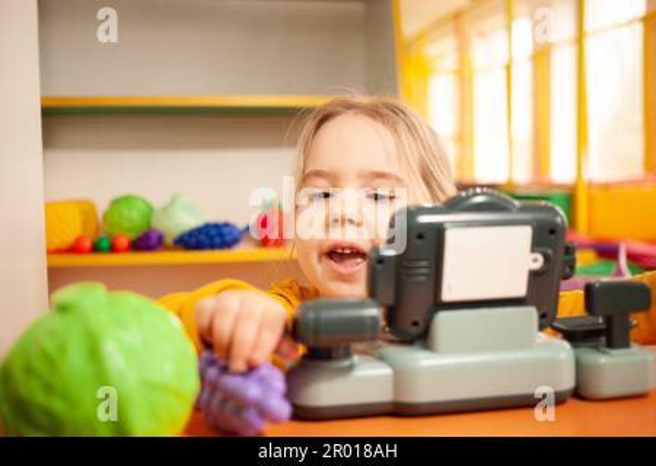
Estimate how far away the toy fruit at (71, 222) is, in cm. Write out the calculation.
Edges: (45, 226), (98, 226)
True size: about 16.4 cm
Size in the image = 98 - 45 = 53 px
Focal length: about 680 px
Distance = focal length * true size / size in the image = 680 * 16.4 / 53 = 210.4 cm
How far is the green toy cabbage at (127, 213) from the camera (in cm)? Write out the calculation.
Edges: (102, 215), (153, 215)
True size: about 15.8 cm
Size in the image = 153 - 102 = 51 px
Distance = focal length * true size / size in the image = 680 * 15.8 / 51 = 210.7 cm
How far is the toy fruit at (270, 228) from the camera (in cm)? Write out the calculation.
Edges: (272, 203), (275, 247)
True size: about 13.9 cm
Size in the image = sqrt((275 - 272)^2 + (247 - 203)^2) = 44 px
Distance = focal length * true size / size in the image = 680 * 13.9 / 44 = 214.8 cm
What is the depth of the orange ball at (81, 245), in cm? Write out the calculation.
Edges: (70, 246), (93, 246)
True size: about 7.0 cm
Size in the image = 93 - 70 = 23 px
Distance = focal length * true size / size in the image = 680 * 7.0 / 23 = 207.0 cm
